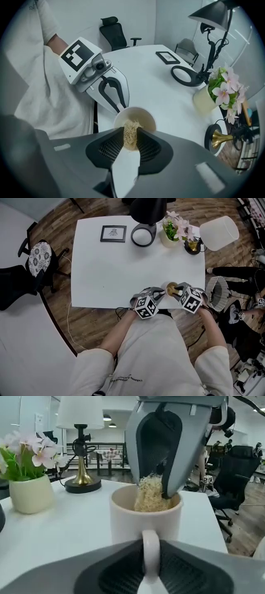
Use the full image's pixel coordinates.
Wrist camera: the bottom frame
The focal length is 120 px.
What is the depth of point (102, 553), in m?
0.076
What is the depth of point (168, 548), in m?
0.088
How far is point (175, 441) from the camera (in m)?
0.114
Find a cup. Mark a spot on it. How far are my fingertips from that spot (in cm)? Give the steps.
Where the fingertips would meet: pixel (157, 535), depth ≈ 11.0 cm
Cup: pixel (145, 519), depth ≈ 11.1 cm
Ahead = object depth - fingertip depth = 11.1 - 11.0 = 0.1 cm
Right of the fingertips ≈ -1.2 cm
Down from the fingertips ≈ -1.7 cm
Straight-line distance = √(ahead² + right² + down²) = √(0.1² + (-1.2)² + (-1.7)²) = 2.1 cm
